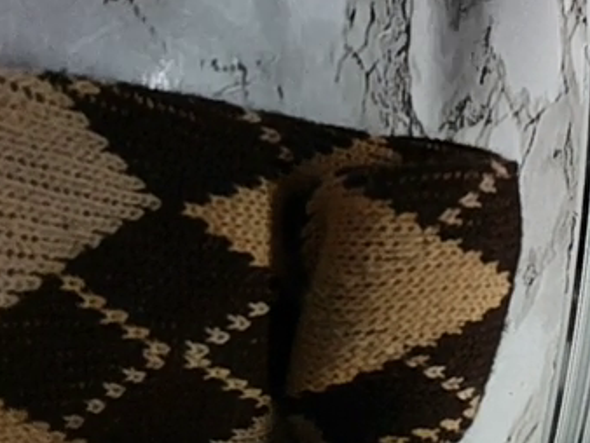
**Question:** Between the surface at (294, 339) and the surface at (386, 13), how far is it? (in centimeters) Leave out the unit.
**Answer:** 6

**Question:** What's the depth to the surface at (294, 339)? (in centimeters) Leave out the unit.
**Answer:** 8

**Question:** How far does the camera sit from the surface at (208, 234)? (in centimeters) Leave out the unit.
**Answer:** 7

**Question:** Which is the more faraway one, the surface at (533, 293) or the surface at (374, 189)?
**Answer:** surface at (533, 293)

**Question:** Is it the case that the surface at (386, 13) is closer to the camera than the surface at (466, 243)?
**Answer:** No

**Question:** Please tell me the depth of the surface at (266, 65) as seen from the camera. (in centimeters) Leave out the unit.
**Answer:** 8

